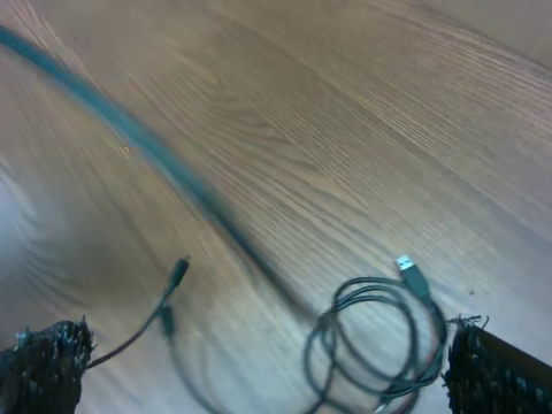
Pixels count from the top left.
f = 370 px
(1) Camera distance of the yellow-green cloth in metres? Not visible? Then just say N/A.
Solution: N/A
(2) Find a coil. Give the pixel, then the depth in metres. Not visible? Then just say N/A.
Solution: (435,338), 0.322 m
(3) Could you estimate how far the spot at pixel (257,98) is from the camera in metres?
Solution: 0.460 m.
